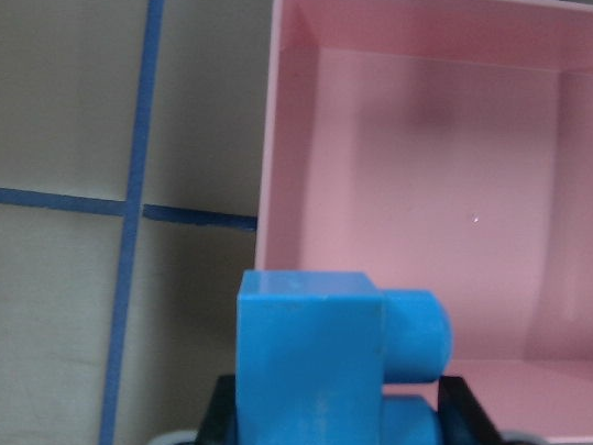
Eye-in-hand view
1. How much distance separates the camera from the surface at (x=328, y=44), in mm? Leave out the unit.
344
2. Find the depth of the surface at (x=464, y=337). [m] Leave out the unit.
0.382
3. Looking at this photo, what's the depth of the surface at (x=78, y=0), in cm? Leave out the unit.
33.4
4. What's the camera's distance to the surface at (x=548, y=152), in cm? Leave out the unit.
37.6
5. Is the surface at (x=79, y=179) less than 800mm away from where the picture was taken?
yes
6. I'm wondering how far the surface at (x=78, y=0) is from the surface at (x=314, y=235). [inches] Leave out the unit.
8.7
